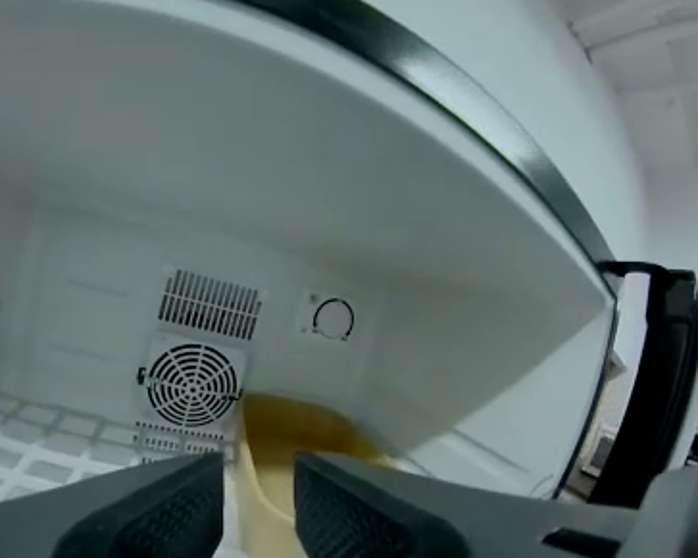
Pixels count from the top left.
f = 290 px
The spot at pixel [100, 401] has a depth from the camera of 18.0 centimeters.
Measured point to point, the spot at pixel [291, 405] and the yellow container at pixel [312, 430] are 3.5 centimeters apart.
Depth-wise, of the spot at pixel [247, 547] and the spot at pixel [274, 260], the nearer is the spot at pixel [247, 547].
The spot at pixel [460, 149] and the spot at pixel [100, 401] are 30.2 centimeters apart.
